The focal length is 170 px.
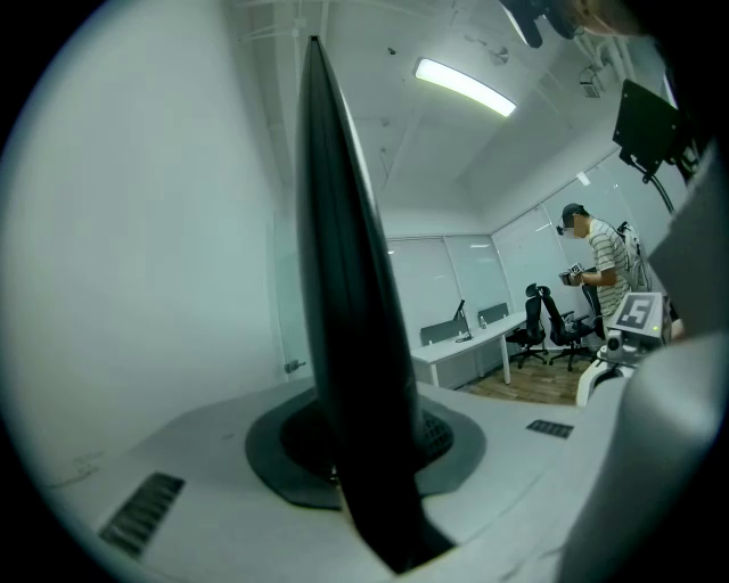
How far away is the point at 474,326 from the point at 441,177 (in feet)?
9.256

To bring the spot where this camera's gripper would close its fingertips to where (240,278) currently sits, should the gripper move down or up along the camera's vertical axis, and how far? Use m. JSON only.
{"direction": "up", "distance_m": 0.113}

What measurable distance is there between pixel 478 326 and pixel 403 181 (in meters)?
2.774

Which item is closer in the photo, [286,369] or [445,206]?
[286,369]

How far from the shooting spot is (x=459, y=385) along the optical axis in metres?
2.242

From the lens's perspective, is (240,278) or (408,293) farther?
(408,293)

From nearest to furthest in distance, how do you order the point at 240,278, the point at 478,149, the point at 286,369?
the point at 240,278 → the point at 286,369 → the point at 478,149

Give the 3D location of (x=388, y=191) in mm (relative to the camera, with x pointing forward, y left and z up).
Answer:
(2597, -409, 1612)

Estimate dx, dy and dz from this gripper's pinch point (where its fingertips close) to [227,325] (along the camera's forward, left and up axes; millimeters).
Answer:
(508, 595, -100)

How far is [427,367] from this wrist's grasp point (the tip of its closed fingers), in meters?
1.835

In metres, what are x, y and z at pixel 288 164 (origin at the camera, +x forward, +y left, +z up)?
(1.898, 1.008, 1.677)

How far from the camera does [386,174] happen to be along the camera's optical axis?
2.369m

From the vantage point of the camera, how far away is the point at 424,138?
6.422ft

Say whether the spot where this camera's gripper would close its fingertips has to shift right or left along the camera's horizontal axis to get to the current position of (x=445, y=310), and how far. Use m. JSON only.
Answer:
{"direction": "right", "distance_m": 1.213}

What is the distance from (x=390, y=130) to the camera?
1.761 metres

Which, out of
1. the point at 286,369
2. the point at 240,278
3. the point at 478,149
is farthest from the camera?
the point at 478,149

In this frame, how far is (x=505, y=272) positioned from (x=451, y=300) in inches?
59.15

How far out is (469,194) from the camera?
2999 mm

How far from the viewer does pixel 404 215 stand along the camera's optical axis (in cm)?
255.8

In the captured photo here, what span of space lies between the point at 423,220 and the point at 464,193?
1425mm

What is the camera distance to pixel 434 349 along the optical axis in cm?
197.9

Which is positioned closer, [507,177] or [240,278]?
[240,278]

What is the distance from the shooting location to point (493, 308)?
2567 millimetres

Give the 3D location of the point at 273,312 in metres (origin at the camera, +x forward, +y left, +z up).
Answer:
(1.259, 0.710, -0.183)

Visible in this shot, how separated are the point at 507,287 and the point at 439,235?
5.752 feet

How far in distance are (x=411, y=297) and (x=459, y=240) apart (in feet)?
4.669

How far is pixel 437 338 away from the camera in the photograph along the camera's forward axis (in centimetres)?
225.8
